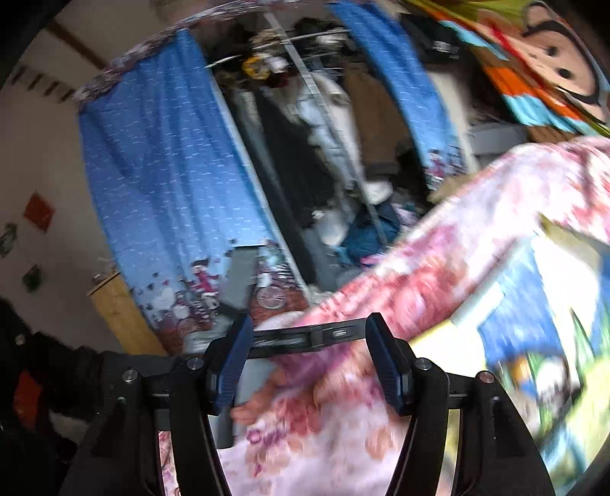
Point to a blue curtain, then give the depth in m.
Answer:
[171, 171], 0.695 m

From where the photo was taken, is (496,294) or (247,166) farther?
(247,166)

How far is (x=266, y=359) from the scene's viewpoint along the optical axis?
0.208 meters

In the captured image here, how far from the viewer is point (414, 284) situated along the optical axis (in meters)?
0.302

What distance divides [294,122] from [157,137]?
519mm

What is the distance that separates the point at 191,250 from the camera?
77.1cm

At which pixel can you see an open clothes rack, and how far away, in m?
(324, 114), 0.838 m

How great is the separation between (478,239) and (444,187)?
734mm

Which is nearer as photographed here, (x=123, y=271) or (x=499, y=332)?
(x=499, y=332)

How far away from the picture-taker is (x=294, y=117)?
89.8cm

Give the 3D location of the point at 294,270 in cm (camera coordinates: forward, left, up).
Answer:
(82.2, 4.2, -4.7)

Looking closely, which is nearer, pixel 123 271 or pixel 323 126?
pixel 123 271

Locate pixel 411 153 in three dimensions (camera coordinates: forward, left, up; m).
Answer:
(0.855, -0.444, 0.440)

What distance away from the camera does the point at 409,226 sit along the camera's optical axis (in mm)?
1085

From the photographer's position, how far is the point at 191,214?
747 mm

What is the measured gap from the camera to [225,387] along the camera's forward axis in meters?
0.071

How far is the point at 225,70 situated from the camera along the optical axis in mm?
682

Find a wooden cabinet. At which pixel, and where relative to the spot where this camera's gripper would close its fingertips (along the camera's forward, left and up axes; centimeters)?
[122,305], offset (79.1, 95.9, -21.3)

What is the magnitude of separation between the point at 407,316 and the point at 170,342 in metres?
0.913

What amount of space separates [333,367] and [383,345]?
0.178 m
